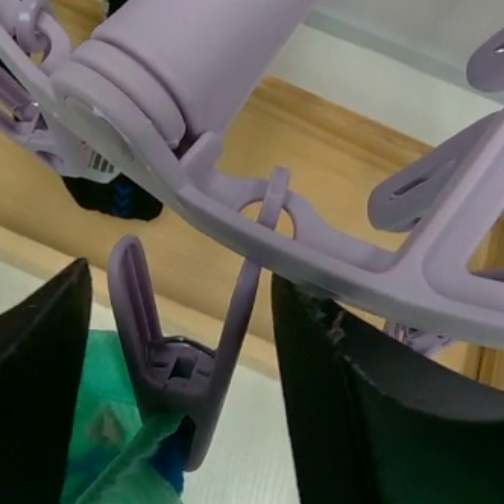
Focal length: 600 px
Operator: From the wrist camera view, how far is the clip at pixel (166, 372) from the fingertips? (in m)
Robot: The fingertips are 0.025 metres from the clip at pixel (166, 372).
